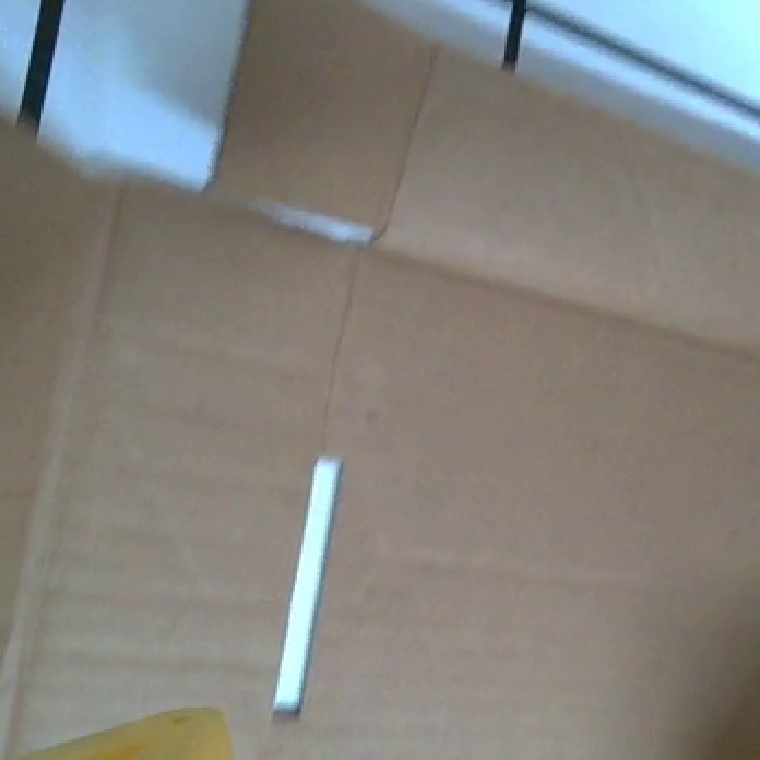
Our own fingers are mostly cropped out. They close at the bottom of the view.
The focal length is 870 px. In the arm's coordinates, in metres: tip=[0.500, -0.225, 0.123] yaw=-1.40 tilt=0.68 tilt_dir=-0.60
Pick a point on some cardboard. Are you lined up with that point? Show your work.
Cardboard: at (702, 455)
Going straight down, the gripper lands at: (252, 596)
Error right in the image ~ 0.126 m
Error up in the image ~ 0.030 m
Image right, in the arm's axes = (cos(yaw), sin(yaw)) = (cos(-1.40), sin(-1.40)) = (0.170, -0.985)
Image up, in the arm's axes = (-sin(yaw), cos(yaw)) = (0.985, 0.170)
Move = error right * image right + error up * image up = 0.126 * (0.170, -0.985) + 0.030 * (0.985, 0.170) = (0.051, -0.119) m
Goal = tip + move = (0.500, -0.225) + (0.051, -0.119) = (0.551, -0.344) m
Length of the move = sqrt(0.051**2 + (-0.119)**2) = 0.129 m
Lined up (within 0.02 m)? 0.129 >= 0.02, so no
